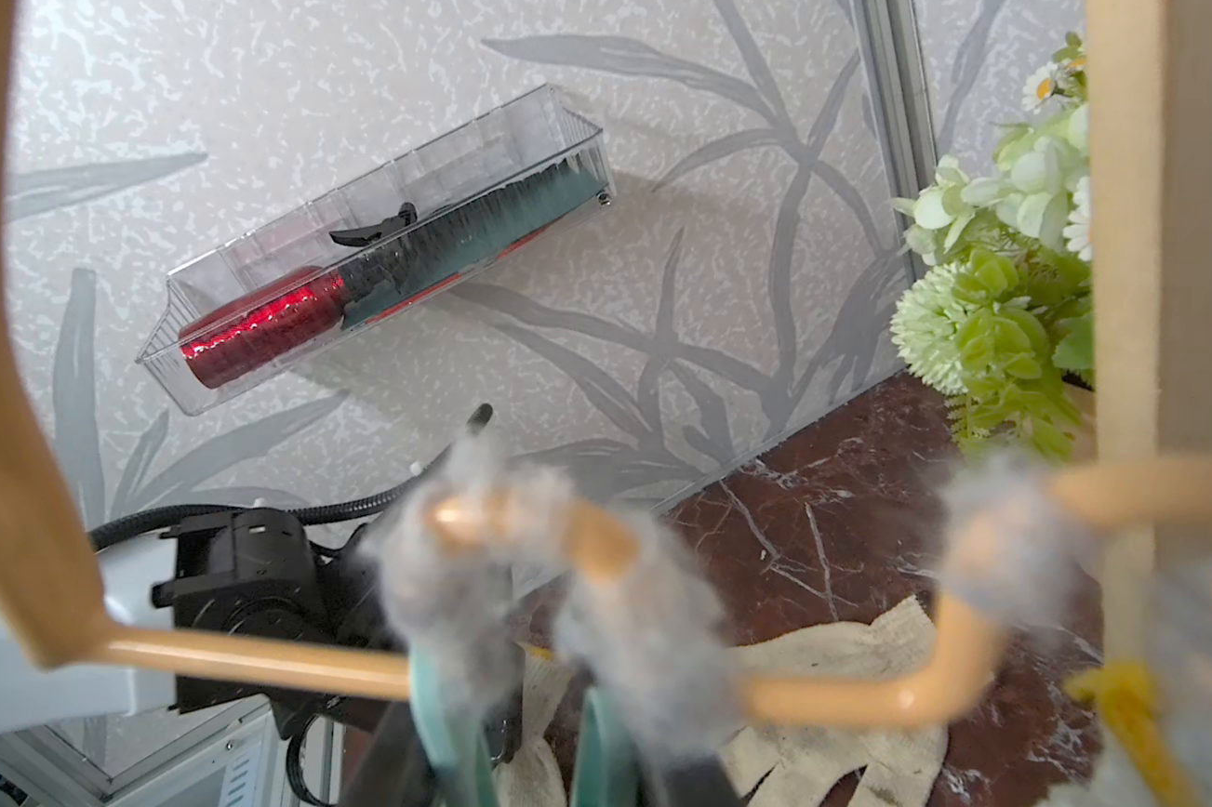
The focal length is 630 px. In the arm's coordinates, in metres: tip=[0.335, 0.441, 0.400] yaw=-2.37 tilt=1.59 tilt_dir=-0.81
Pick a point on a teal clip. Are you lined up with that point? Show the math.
Teal clip: at (600, 790)
Spot straight below the gripper: (537, 670)
Error right in the image ~ 0.009 m
Error up in the image ~ -0.020 m
Image right, in the arm's axes = (cos(yaw), sin(yaw)) = (cos(-2.37), sin(-2.37)) = (-0.717, -0.697)
Image up, in the arm's axes = (-sin(yaw), cos(yaw)) = (0.697, -0.717)
Move = error right * image right + error up * image up = 0.009 * (-0.717, -0.697) + (-0.020) * (0.697, -0.717) = (-0.020, 0.008) m
New position = tip + move = (0.335, 0.441) + (-0.020, 0.008) = (0.315, 0.449) m
Length of the move = sqrt((-0.020)**2 + 0.008**2) = 0.022 m
Lined up (within 0.02 m)? 0.022 >= 0.02, so no
